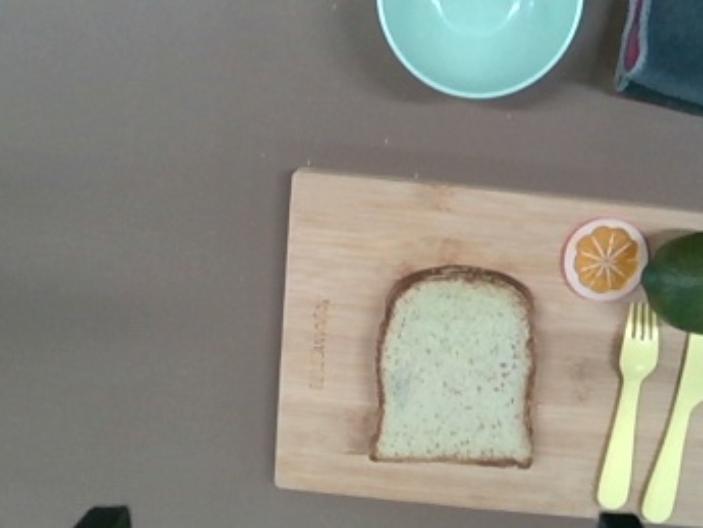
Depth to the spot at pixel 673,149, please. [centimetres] 50.8
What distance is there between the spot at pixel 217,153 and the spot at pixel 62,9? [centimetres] 13.5
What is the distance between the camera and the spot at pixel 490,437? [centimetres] 54.9
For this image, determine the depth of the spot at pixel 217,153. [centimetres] 54.2
